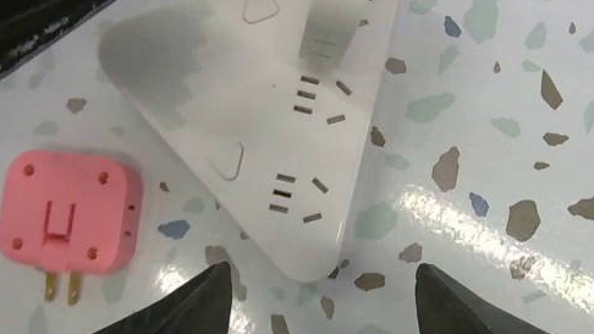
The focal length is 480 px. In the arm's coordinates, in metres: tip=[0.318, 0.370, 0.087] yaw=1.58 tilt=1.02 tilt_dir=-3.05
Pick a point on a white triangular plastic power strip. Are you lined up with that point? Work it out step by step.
White triangular plastic power strip: at (280, 198)
Spot straight below the gripper: (345, 277)
Offset right in the picture ≈ -0.023 m
Offset up in the picture ≈ 0.031 m
Picture right, in the arm's axes = (cos(yaw), sin(yaw)) = (cos(1.58), sin(1.58)) = (-0.009, 1.000)
Picture up, in the arm's axes = (-sin(yaw), cos(yaw)) = (-1.000, -0.009)
Move = offset right × picture right + offset up × picture up = -0.023 × (-0.009, 1.000) + 0.031 × (-1.000, -0.009) = (-0.031, -0.023) m
New position = tip + move = (0.318, 0.370) + (-0.031, -0.023) = (0.287, 0.347) m
Distance to move = √((-0.031)² + (-0.023)²) = 0.039 m
Lined up (within 0.02 m)? 0.039 ≥ 0.02, so no
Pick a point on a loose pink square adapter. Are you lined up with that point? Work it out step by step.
Loose pink square adapter: at (62, 214)
Spot straight below the gripper: (345, 277)
Offset right in the picture ≈ -0.132 m
Offset up in the picture ≈ 0.029 m
Picture right, in the arm's axes = (cos(yaw), sin(yaw)) = (cos(1.58), sin(1.58)) = (-0.009, 1.000)
Picture up, in the arm's axes = (-sin(yaw), cos(yaw)) = (-1.000, -0.009)
Move = offset right × picture right + offset up × picture up = -0.132 × (-0.009, 1.000) + 0.029 × (-1.000, -0.009) = (-0.028, -0.132) m
New position = tip + move = (0.318, 0.370) + (-0.028, -0.132) = (0.290, 0.238) m
Distance to move = √((-0.028)² + (-0.132)²) = 0.135 m
Lined up (within 0.02 m)? 0.135 ≥ 0.02, so no
